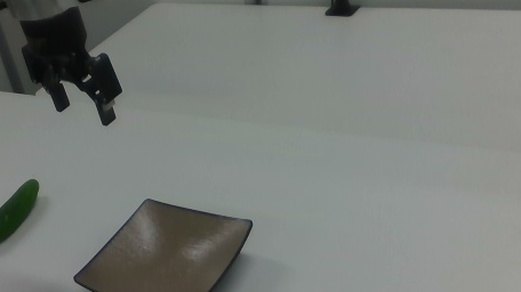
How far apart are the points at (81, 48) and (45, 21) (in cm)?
5.6
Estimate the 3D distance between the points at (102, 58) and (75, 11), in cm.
6.6
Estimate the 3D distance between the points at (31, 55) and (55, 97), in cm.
6.9
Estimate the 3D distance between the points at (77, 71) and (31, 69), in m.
0.098
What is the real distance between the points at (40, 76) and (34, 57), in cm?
3.5
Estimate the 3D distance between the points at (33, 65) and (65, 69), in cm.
7.9
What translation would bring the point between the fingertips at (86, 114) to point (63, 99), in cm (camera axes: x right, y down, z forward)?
-3.5, -2.2, 1.9
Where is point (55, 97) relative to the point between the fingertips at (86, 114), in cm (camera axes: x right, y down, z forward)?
-4.4, -2.4, 0.6
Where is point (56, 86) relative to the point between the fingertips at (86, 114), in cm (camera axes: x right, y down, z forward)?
-4.2, -4.0, 0.4
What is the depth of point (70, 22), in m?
0.852
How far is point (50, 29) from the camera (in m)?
0.843
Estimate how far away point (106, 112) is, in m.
0.914
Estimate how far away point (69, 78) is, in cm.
89.8
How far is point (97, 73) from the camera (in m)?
0.864
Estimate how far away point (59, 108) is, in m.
0.980
